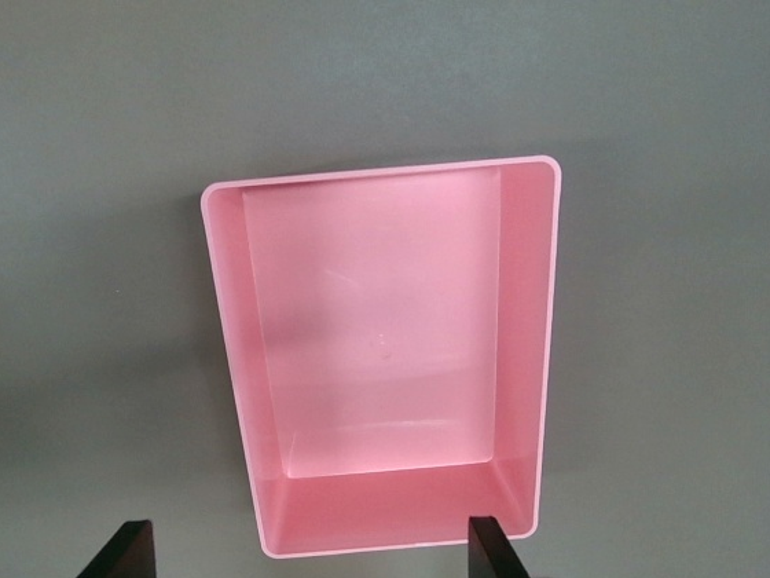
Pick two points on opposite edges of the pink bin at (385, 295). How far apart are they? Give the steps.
Actual span: about 32.4 cm
Edge pixels: (379, 170), (409, 545)
Span in pixels = sqrt((409 - 379)^2 + (545 - 170)^2) = 376 px
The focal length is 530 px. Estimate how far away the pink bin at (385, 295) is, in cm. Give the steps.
Depth = focal length * actual span / span in pixels = 530 * 32.4 / 376 = 45.7 cm
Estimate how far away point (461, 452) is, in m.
0.55
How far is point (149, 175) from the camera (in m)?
0.44
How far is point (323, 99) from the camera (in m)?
0.42
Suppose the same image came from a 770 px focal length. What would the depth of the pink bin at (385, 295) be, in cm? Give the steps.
Depth = focal length * actual span / span in pixels = 770 * 32.4 / 376 = 66.4 cm
